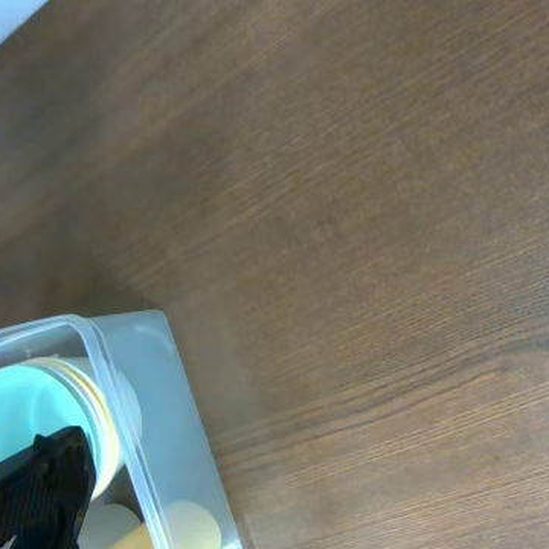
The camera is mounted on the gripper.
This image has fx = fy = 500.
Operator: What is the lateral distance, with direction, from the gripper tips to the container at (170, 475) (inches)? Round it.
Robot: left: 4 inches
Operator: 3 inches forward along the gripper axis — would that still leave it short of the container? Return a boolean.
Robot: true
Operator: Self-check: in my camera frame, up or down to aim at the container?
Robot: down
